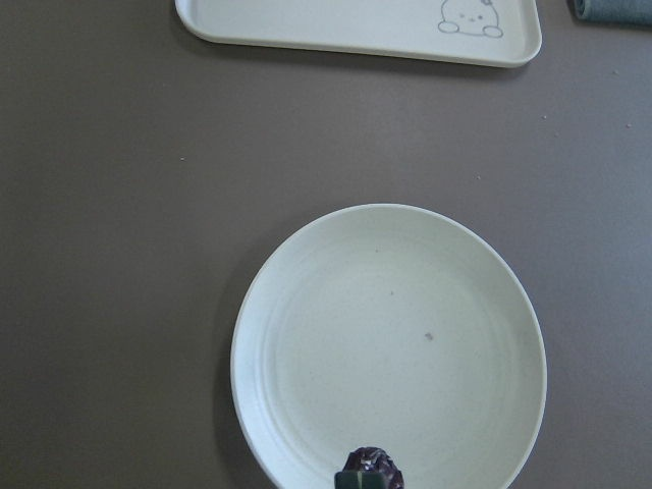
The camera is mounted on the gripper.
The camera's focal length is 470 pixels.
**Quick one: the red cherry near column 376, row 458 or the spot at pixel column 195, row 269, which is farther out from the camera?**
The spot at pixel column 195, row 269

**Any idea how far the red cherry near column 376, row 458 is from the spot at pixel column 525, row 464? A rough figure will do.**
8 inches

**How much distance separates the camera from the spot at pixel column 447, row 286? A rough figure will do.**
13 inches

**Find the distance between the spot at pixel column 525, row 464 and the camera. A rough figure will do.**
12 inches

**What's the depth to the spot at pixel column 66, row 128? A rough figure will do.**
13 inches

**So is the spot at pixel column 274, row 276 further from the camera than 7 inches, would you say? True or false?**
True

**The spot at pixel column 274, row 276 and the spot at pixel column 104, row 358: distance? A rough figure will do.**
5 inches

